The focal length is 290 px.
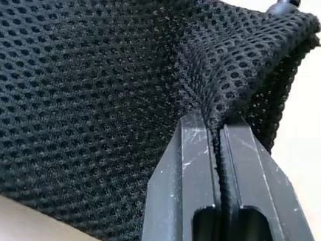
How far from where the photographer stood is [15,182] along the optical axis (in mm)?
90

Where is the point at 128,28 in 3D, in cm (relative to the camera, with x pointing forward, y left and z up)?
(10.5, 1.1, 3.3)

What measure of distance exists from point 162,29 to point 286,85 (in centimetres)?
4.9

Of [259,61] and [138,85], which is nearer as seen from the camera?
[259,61]

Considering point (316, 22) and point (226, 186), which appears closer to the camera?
point (226, 186)

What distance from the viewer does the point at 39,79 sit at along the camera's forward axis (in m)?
0.10

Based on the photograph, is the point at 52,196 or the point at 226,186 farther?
the point at 52,196

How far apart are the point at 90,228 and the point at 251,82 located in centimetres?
6.4

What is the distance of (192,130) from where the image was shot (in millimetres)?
72

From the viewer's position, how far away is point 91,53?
101mm

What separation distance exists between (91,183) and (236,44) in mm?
63

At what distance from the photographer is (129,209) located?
91mm

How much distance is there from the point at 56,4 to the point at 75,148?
1.96 inches

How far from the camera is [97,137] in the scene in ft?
0.32

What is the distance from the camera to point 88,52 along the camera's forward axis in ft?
0.33

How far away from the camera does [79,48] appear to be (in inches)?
3.93

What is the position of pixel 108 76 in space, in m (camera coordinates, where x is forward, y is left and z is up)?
(0.101, 0.018, 0.015)

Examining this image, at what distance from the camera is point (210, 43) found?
3.91 inches

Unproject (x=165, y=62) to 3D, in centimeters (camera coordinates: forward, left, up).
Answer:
(10.8, -0.2, 2.2)
